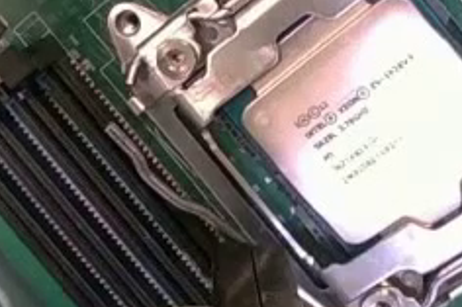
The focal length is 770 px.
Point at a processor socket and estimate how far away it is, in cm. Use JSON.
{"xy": [376, 126], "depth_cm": 15.3}
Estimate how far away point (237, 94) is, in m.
0.158
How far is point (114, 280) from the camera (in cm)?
17.7
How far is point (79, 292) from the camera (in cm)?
17.9
